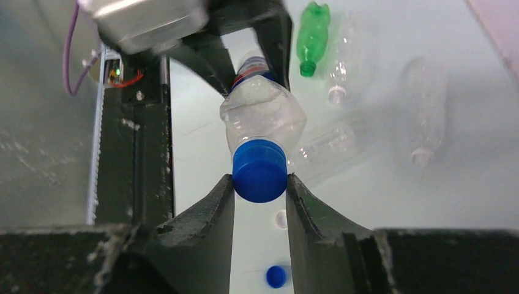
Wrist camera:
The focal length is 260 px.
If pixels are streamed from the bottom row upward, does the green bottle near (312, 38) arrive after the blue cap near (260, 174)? yes
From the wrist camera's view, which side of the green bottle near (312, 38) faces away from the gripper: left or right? right
